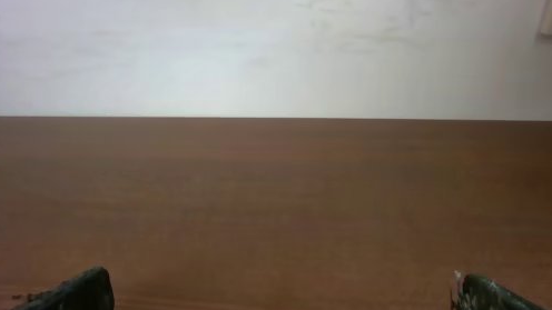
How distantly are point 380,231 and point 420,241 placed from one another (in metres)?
0.039

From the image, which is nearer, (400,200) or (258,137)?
(400,200)

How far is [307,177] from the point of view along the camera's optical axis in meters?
0.460

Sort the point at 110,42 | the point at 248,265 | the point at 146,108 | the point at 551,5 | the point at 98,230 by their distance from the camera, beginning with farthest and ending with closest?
the point at 146,108 > the point at 110,42 > the point at 551,5 > the point at 98,230 > the point at 248,265

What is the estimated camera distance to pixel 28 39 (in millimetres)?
614

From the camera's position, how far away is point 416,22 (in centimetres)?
53.5

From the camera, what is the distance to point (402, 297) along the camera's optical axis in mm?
292

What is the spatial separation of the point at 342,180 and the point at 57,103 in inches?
21.29

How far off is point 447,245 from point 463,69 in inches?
13.29

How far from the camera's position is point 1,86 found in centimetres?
66.1

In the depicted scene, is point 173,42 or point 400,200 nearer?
point 400,200

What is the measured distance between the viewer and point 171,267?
335mm

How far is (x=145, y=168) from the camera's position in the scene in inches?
19.58

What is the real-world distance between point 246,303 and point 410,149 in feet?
1.089

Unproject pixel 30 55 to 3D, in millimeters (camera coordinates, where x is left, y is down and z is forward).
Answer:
(418, -171, 627)

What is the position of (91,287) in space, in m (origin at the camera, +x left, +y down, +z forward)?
(0.044, 0.031, 0.086)

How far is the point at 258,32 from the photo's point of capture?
1.863 ft

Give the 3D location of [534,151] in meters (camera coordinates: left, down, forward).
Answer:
(-0.365, -0.005, 0.493)

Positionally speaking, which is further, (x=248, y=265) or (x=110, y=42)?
(x=110, y=42)

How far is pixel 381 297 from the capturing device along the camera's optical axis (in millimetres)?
294

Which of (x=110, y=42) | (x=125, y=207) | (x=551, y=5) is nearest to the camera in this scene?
(x=125, y=207)

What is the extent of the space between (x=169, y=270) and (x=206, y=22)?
39.3cm

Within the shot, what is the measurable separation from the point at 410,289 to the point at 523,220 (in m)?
0.169
